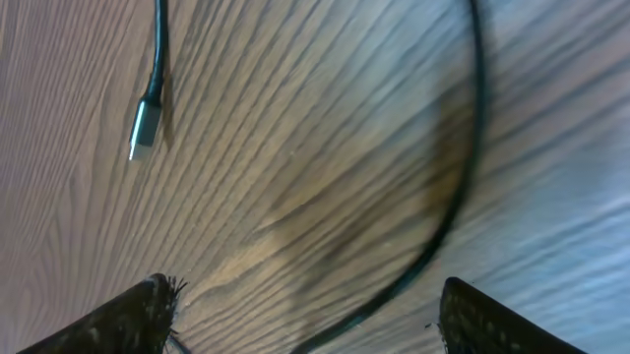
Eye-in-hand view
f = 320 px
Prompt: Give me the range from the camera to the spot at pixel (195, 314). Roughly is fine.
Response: About 205 mm

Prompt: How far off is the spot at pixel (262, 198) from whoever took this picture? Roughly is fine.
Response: About 158 mm

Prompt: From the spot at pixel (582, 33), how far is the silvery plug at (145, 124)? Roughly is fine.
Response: About 182 mm

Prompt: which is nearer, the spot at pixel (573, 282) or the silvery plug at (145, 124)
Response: The spot at pixel (573, 282)

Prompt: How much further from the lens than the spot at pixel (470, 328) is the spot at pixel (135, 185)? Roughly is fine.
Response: About 118 mm

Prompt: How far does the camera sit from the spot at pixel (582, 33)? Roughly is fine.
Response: About 93 mm

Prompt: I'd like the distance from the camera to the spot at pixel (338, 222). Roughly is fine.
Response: About 144 mm

